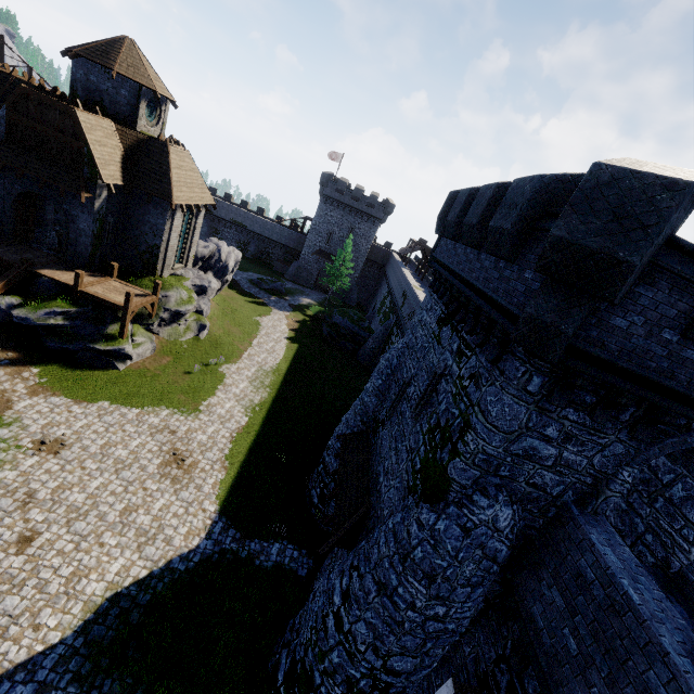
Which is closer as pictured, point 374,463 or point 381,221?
point 374,463

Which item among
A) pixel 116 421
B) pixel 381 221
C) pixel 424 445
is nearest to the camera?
pixel 424 445

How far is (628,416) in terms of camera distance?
7219 mm

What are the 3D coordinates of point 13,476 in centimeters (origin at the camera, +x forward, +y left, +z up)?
(1394, 1339, -520)

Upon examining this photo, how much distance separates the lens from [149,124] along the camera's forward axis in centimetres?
2473

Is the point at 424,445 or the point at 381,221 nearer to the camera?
the point at 424,445

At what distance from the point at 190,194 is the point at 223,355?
12.3 m

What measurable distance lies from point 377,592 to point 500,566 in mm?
3259

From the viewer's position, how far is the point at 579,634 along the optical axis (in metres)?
6.70

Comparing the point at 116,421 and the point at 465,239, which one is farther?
the point at 116,421

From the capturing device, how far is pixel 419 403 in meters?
11.4

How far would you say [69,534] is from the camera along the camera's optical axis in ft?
42.5

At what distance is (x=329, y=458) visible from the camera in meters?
18.3

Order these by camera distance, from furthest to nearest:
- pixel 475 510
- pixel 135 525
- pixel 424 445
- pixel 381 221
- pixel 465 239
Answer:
pixel 381 221
pixel 135 525
pixel 465 239
pixel 424 445
pixel 475 510

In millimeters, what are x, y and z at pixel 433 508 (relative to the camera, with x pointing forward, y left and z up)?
(8508, -2114, -3948)

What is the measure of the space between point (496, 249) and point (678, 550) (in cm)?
885

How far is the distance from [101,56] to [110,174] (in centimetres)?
725

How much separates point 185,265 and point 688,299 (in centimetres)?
3160

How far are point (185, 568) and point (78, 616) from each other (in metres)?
3.40

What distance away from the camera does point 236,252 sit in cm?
3550

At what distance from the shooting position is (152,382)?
22.0m

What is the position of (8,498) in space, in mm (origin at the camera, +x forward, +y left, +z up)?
(13188, 12878, -5749)

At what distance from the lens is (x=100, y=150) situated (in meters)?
20.8
